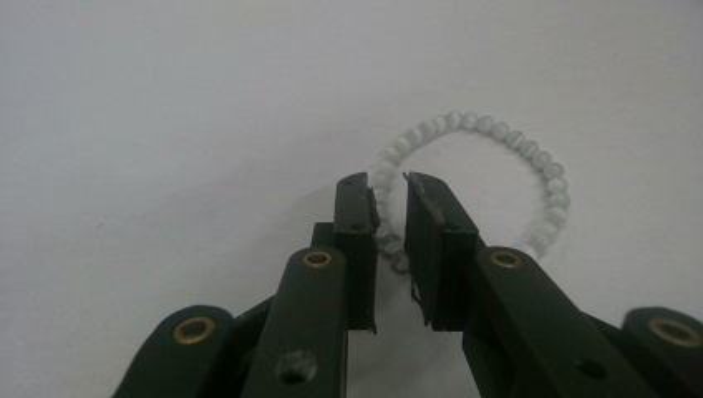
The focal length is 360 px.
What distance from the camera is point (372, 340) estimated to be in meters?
0.10

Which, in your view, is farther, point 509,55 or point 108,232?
point 509,55

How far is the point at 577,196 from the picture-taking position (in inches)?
4.81

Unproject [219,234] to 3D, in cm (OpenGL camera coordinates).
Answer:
(-4.2, -1.1, -11.4)

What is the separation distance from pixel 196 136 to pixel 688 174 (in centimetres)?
17.8

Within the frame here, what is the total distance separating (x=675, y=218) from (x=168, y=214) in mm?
167

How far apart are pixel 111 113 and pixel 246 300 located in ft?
0.31

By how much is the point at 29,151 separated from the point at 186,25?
0.08 meters

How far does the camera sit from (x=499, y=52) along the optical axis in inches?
6.24

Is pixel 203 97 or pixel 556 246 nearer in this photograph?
pixel 556 246

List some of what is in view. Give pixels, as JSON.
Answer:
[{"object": "bead bracelet", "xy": [488, 174]}]

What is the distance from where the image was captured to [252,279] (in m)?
0.11

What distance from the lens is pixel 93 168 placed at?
0.415 feet

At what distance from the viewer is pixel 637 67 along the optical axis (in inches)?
6.07

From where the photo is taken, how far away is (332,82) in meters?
0.15

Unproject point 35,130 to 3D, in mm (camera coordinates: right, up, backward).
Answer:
(-120, 26, -135)

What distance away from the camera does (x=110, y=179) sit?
0.408 ft

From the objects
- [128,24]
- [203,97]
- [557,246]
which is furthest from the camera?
[128,24]
